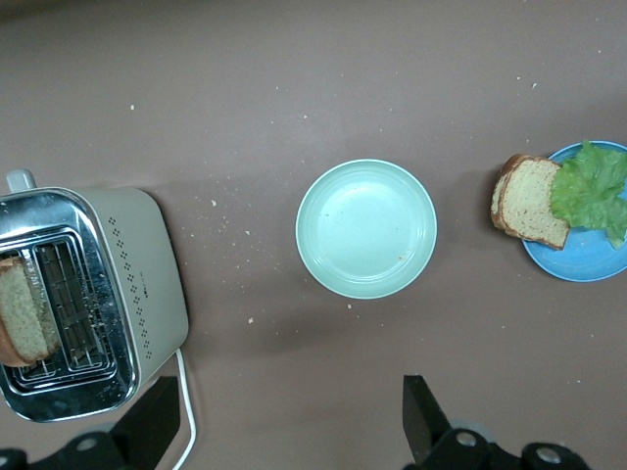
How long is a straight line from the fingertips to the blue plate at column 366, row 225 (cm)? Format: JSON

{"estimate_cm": 40.4}

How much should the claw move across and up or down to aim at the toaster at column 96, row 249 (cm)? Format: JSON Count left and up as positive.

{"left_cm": 21.3, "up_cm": 3.3}

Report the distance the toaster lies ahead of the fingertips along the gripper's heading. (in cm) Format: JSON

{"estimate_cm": 22.1}

